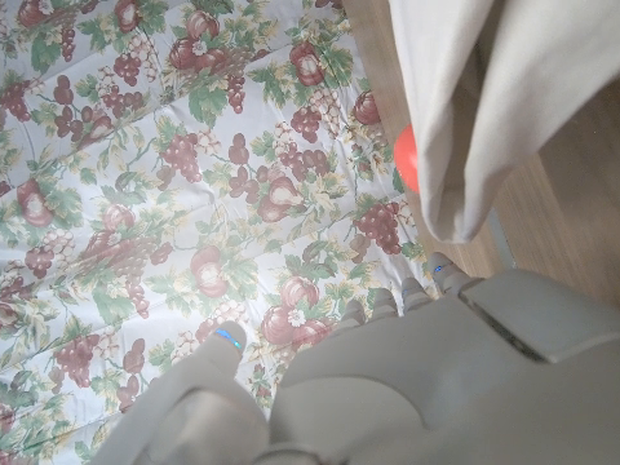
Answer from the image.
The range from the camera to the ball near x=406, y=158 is 23.6 cm.
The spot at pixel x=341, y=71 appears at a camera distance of 56.3 cm.
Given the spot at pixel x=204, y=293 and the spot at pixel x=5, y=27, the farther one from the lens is the spot at pixel x=5, y=27.
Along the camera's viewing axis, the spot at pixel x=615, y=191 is 10.4 cm out.
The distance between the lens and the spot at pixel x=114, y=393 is 53.8 cm.
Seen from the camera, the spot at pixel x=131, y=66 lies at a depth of 67.2 cm.
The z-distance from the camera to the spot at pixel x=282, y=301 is 50.3 cm.
